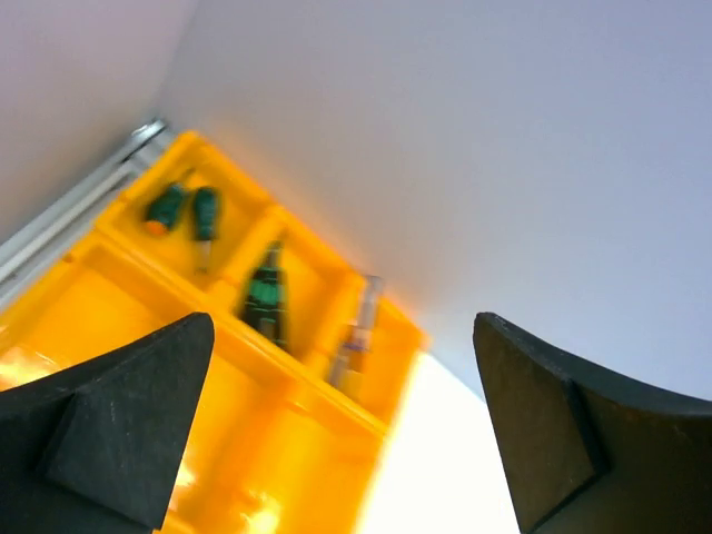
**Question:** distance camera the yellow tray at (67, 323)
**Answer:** 14.9 inches

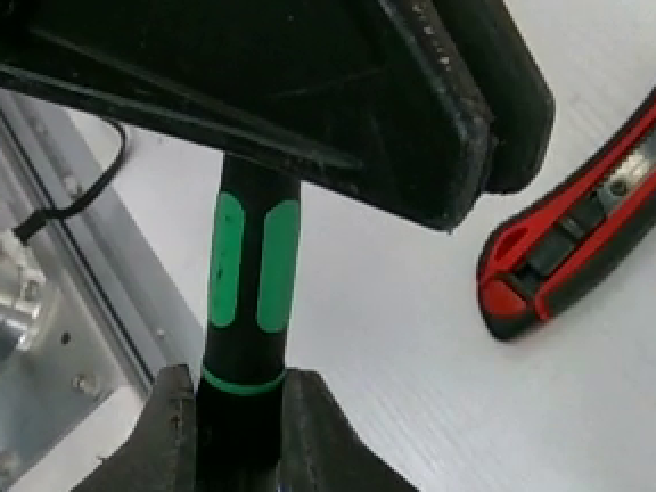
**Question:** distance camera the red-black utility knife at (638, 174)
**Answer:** 13.0 inches

